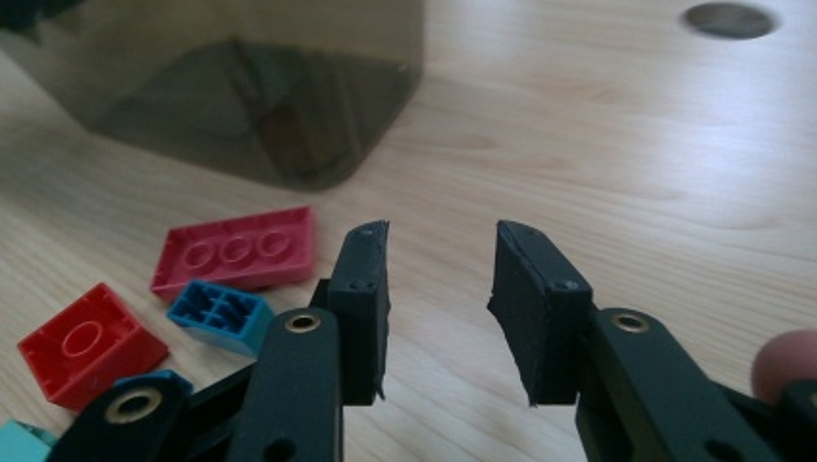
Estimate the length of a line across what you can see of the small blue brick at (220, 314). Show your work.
Actual span ≈ 2.0 cm
Opposite edges: (210, 341), (230, 289)
Span in the image = sqrt((230 - 210)^2 + (341 - 289)^2) = 56 px
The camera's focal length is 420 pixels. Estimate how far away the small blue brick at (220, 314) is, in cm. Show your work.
Distance = focal length * actual span / span in the image = 420 * 2.0 / 56 = 15.0 cm
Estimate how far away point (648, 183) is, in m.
0.18
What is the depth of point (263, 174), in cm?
20.3
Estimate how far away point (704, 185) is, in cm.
17.7
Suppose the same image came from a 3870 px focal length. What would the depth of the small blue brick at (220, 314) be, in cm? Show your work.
Distance = focal length * actual span / span in the image = 3870 * 2.0 / 56 = 138.2 cm
